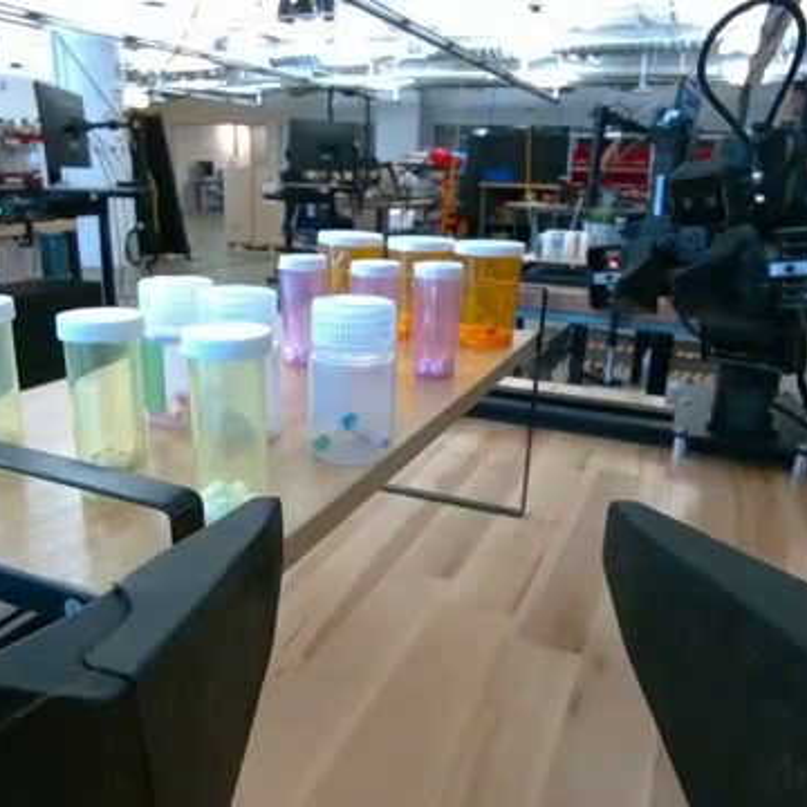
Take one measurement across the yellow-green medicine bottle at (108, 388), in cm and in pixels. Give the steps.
True span: about 2.3 cm
Opposite edges: (67, 389), (141, 388)
Span in pixels = sqrt((141 - 67)^2 + (389 - 388)^2) = 74 px
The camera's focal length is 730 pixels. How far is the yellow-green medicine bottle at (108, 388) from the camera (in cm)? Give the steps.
Depth = focal length * true span / span in pixels = 730 * 2.3 / 74 = 22.7 cm
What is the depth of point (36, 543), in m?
0.218
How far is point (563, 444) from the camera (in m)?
0.727
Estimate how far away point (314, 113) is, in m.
4.748
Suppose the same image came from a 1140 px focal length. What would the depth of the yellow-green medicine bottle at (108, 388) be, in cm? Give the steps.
Depth = focal length * true span / span in pixels = 1140 * 2.3 / 74 = 35.4 cm
